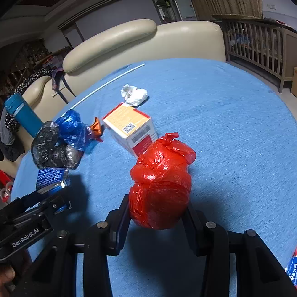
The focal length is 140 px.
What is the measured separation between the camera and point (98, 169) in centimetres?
22.0

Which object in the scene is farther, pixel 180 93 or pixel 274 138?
pixel 180 93

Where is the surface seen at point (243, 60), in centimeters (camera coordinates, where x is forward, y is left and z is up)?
(153.5, -147.9, 144.8)

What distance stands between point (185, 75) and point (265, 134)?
0.284 m

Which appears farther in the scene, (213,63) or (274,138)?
(213,63)

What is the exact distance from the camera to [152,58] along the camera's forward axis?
1.898ft

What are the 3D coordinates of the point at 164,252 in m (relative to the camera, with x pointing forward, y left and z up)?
(0.111, -0.015, -0.103)

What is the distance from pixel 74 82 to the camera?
0.646 meters

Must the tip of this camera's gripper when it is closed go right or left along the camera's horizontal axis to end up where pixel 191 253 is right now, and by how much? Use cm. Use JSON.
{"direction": "right", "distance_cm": 3.5}

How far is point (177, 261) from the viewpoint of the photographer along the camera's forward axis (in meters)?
0.101

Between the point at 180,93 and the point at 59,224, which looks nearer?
the point at 59,224

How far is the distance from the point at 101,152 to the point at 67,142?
0.248 feet

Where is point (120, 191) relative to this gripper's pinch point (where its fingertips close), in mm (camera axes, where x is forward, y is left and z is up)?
(52, 43, -9)

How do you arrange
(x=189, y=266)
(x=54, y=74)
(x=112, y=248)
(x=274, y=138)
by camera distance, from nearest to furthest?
1. (x=112, y=248)
2. (x=189, y=266)
3. (x=274, y=138)
4. (x=54, y=74)

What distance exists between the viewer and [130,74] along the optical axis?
1.725 ft

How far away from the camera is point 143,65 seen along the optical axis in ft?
1.868

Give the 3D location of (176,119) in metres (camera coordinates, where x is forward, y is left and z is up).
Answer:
(0.234, -0.048, 0.049)

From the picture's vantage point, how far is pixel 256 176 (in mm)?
124

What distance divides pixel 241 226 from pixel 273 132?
0.504 feet

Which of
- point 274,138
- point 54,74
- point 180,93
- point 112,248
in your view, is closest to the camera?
point 112,248

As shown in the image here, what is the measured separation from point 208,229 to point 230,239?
1.6 centimetres

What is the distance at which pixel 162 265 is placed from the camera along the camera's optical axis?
10.2cm

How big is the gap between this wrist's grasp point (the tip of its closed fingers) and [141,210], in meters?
0.038

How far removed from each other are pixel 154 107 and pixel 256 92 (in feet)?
0.766

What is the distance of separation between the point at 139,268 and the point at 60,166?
0.230m

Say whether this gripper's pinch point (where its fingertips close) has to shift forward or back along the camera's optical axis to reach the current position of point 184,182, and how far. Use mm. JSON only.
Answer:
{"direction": "back", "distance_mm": 32}

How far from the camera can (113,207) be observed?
6.50 inches
